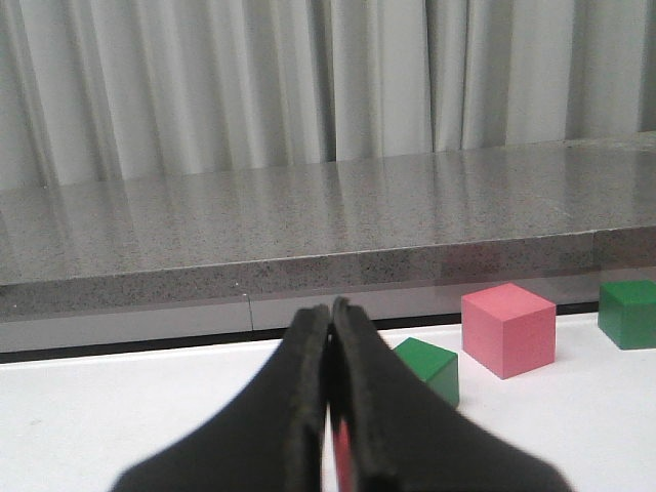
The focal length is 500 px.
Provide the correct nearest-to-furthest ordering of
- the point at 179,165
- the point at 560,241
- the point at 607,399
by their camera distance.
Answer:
the point at 607,399 → the point at 560,241 → the point at 179,165

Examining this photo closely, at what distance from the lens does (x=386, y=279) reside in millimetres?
548

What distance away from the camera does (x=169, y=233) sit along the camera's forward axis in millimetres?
688

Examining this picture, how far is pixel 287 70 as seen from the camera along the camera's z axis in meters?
1.10

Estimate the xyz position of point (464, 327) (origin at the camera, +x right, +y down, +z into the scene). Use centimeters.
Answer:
(13.4, 10.3, 49.8)

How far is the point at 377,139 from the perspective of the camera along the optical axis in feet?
3.77

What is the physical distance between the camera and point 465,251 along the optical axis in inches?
21.10

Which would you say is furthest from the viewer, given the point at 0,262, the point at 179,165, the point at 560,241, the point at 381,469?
the point at 179,165

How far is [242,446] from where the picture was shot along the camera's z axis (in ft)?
0.21

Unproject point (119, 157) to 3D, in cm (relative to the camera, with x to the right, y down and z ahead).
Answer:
(-46.7, -14.7, 112.9)

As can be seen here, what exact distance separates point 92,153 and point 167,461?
124.7cm

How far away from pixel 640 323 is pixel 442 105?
2.377ft

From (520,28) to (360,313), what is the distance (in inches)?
45.43

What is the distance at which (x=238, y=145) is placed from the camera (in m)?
1.14

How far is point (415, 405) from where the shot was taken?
7.5cm

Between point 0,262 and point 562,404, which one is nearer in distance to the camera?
point 562,404

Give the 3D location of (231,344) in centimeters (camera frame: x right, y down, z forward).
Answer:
(-11.0, 13.7, 56.8)

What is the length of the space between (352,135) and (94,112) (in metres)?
0.58

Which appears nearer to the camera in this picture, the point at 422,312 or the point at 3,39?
the point at 422,312

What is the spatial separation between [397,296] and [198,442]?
19.94 inches

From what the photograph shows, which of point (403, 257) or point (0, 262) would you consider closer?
point (403, 257)

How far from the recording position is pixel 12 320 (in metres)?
0.57

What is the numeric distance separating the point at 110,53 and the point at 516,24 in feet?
2.86
